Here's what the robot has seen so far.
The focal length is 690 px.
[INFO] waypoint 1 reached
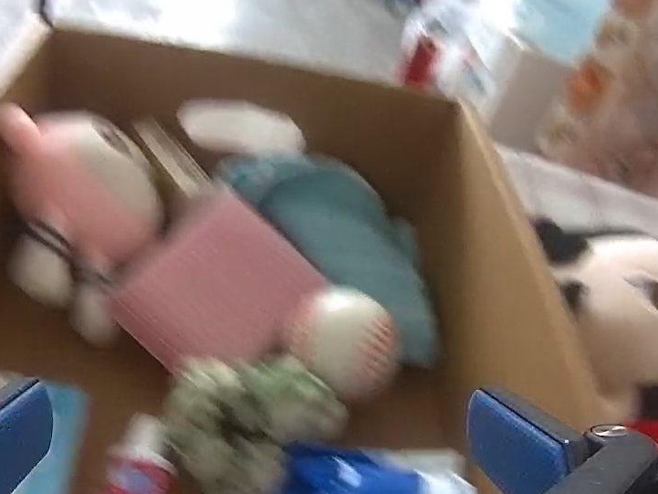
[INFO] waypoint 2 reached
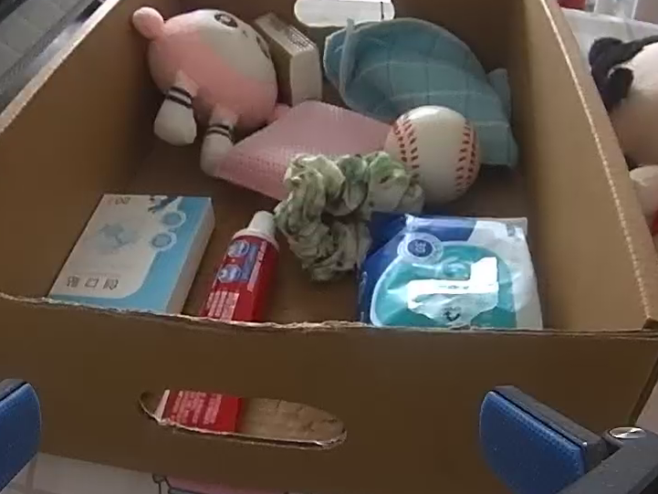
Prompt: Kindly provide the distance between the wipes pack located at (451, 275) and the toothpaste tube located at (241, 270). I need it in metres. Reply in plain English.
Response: The distance separating the wipes pack located at (451, 275) and the toothpaste tube located at (241, 270) is roughly 0.113 m.

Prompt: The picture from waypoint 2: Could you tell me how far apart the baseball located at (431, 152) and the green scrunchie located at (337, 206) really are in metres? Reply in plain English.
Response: The vector from the baseball located at (431, 152) to the green scrunchie located at (337, 206) has a length of 0.066 m.

